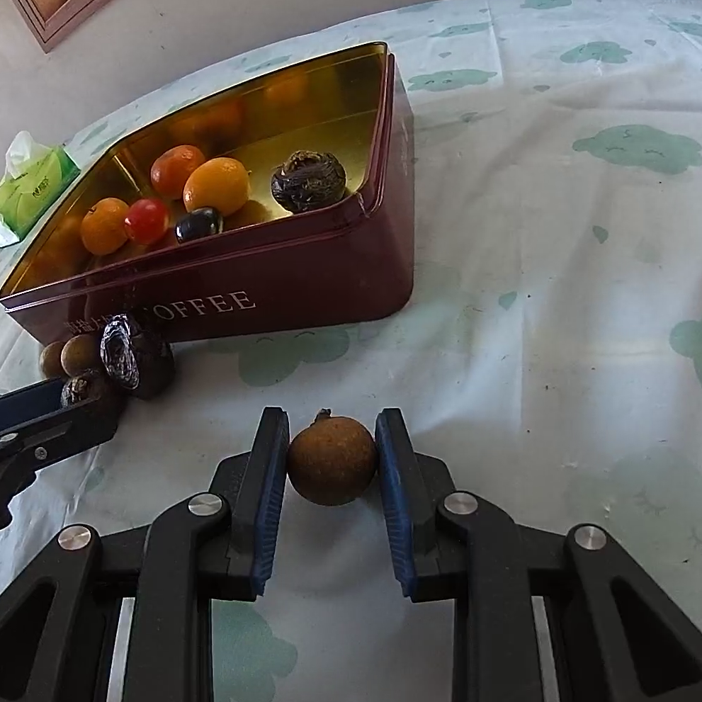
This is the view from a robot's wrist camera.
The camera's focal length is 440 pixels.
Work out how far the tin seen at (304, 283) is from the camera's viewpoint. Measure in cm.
15.2cm
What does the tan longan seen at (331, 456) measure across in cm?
2.4cm
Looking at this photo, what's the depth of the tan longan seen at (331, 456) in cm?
10.7cm
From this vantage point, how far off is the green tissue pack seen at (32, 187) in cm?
44.1cm
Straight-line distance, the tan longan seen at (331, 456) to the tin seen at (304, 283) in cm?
6.6cm
